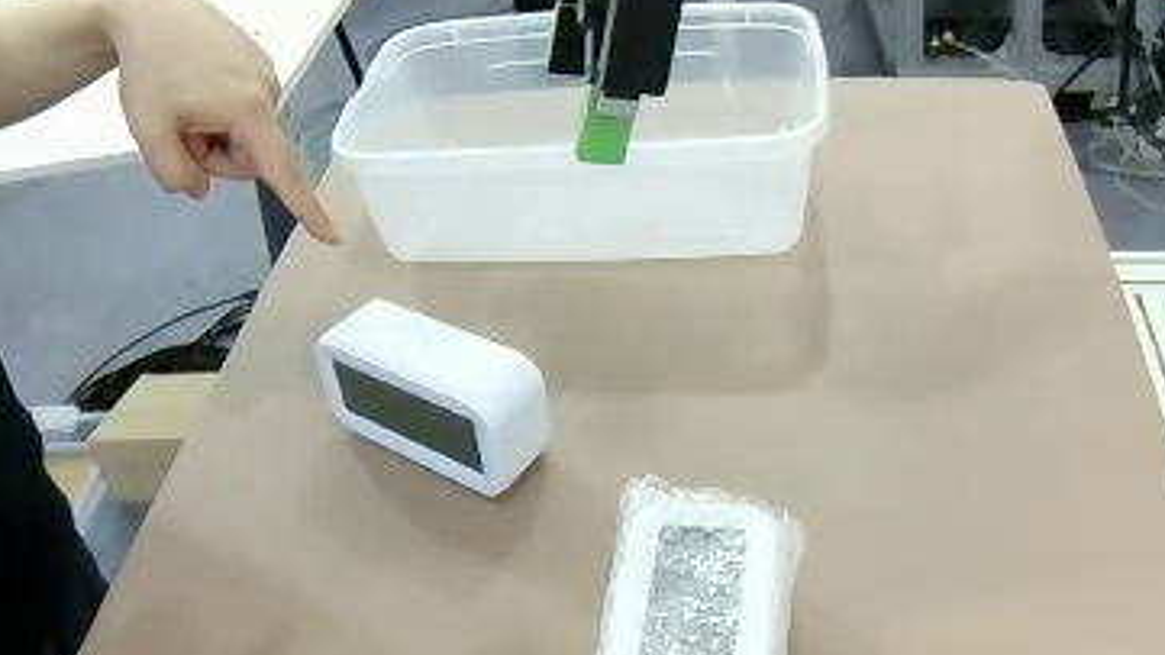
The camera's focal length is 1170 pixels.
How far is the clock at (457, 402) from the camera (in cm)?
66.0
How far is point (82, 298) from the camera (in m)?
2.65
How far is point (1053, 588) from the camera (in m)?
0.52
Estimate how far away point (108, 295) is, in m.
2.62
